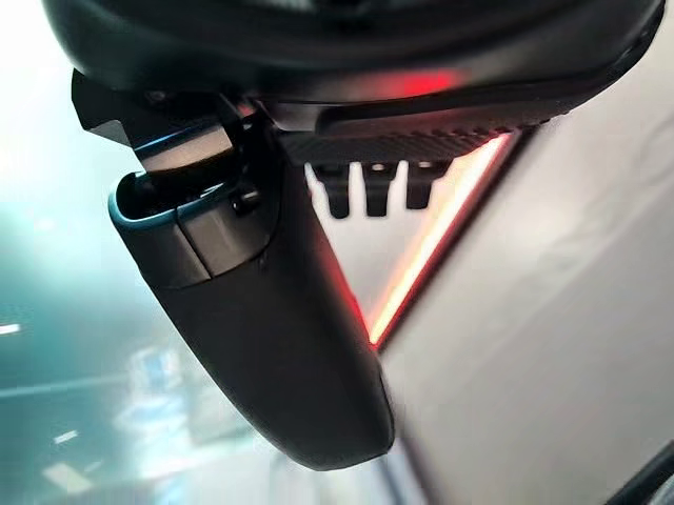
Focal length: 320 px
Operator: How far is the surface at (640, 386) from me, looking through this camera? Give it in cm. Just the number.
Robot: 52.5
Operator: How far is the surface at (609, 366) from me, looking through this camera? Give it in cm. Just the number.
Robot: 56.7
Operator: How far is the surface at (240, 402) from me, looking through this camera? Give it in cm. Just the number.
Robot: 8.2
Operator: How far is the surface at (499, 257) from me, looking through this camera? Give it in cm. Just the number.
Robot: 76.2
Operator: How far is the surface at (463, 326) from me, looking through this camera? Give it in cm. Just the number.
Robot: 86.2
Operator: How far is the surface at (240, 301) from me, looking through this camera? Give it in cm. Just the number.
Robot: 6.8
